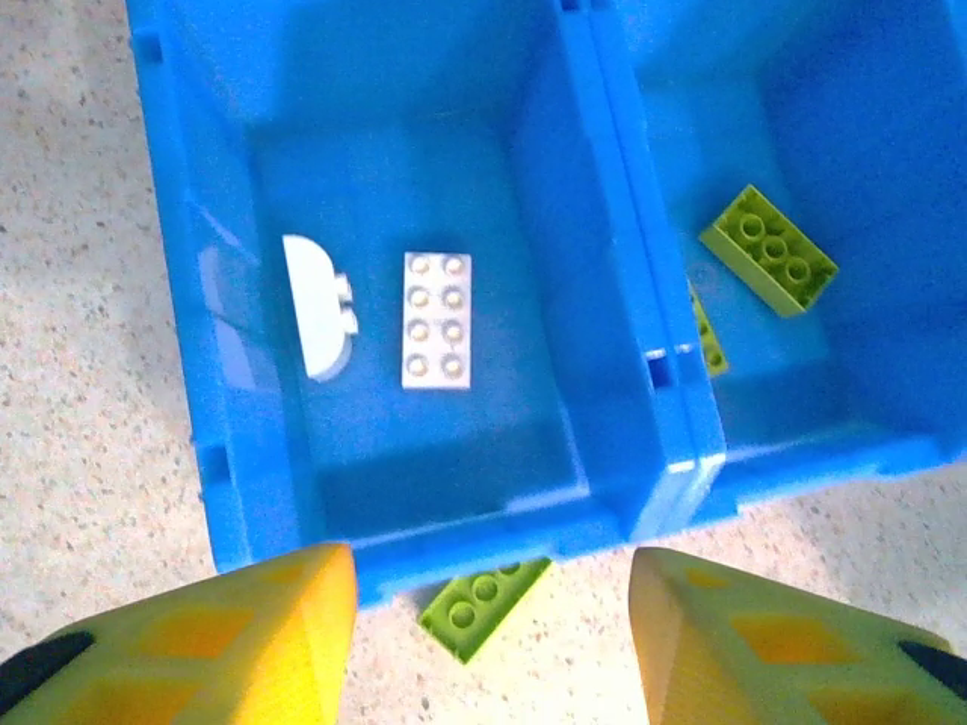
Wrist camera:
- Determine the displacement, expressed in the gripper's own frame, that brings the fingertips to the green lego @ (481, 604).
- left 0.5cm, down 15.4cm, forward 12.6cm
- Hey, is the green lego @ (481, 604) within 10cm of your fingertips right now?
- nope
